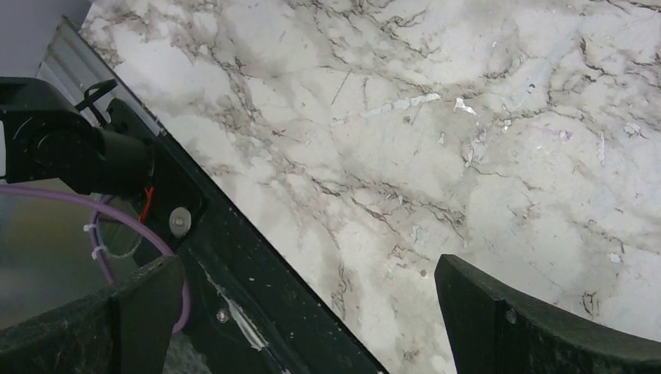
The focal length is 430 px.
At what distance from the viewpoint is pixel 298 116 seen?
0.37 meters

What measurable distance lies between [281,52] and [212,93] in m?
0.09

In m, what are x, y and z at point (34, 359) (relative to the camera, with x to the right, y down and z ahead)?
(-0.051, 0.030, 0.072)

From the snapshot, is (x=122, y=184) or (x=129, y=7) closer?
(x=122, y=184)

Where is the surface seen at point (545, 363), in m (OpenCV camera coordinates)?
(0.038, 0.031, 0.075)

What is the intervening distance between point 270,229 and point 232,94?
0.446ft

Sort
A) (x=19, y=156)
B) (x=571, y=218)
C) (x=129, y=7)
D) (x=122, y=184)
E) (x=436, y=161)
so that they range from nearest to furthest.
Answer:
(x=571, y=218)
(x=436, y=161)
(x=19, y=156)
(x=122, y=184)
(x=129, y=7)

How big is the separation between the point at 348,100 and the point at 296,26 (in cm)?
9.1

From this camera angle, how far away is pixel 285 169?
1.205 feet

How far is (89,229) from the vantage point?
0.49 meters

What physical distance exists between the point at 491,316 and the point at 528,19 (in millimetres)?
248

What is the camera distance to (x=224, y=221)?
15.53 inches

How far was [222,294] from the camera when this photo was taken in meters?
0.38

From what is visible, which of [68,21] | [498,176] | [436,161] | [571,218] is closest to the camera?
[571,218]

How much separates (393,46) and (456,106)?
71 millimetres

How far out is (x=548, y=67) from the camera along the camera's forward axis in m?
0.28

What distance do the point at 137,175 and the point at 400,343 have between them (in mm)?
290

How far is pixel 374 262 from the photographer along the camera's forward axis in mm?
315

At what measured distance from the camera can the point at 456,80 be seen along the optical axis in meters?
0.30

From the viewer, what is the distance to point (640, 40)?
0.827 feet

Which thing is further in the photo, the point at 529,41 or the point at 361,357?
the point at 361,357

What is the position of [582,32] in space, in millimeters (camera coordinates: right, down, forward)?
(153, -94, 268)

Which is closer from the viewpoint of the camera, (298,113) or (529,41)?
(529,41)
